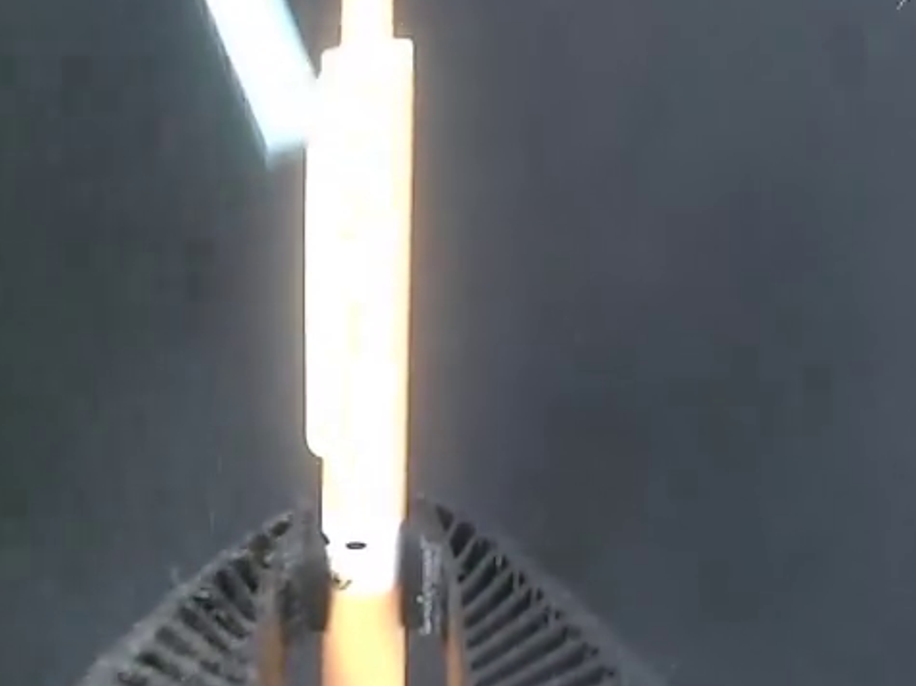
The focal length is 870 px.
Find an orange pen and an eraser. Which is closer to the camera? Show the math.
Orange pen: pixel (361, 253), depth ≈ 12.8 cm
Eraser: pixel (255, 41), depth ≈ 24.1 cm
Compare the depths: 12.8 < 24.1
Answer: orange pen
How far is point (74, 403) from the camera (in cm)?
22.0
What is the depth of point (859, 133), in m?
0.28
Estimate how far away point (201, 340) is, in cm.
22.9
